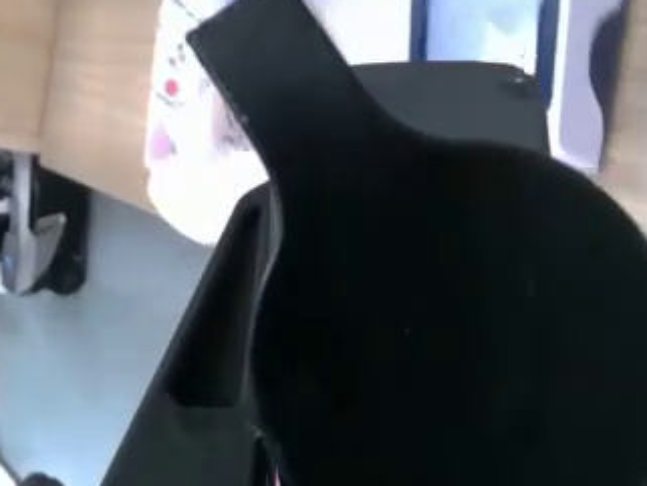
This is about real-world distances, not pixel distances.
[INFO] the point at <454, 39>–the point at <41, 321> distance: 2.50 m
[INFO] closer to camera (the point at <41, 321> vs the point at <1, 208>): the point at <1, 208>
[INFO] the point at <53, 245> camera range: 2.15 m
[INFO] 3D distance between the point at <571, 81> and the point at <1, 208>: 2.21 m
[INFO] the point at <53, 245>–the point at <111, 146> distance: 1.62 m
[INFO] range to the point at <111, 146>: 0.68 m
